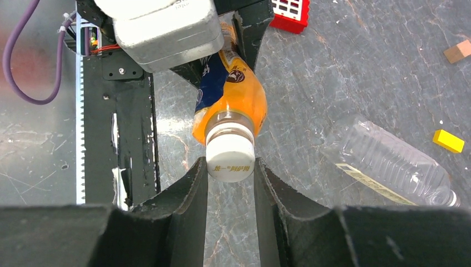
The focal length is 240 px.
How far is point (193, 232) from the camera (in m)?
0.077
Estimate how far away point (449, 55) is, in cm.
49.3
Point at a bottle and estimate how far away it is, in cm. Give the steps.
Pixel: (370, 154)
Edges: (379, 193), (408, 144)
Apparent size = √((408 − 379)² + (193 − 144)²) = 57 px
True size ≈ 9.2 cm
Depth = focal length × true size / apparent size = 240 × 9.2 / 57 = 38.7 cm
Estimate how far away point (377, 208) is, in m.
0.034
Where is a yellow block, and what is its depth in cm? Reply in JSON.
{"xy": [445, 139], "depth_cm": 45.2}
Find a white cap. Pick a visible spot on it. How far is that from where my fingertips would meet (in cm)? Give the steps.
Where the fingertips would meet: pixel (231, 161), depth ≈ 15.0 cm
White cap: pixel (229, 148), depth ≈ 13.2 cm
Ahead = object depth − fingertip depth = 13.2 − 15.0 = -1.8 cm
Right of the fingertips ≈ -0.1 cm
Down from the fingertips ≈ -0.9 cm
Straight-line distance = √(ahead² + right² + down²) = √((-1.8)² + (-0.1)² + (-0.9)²) = 2.0 cm
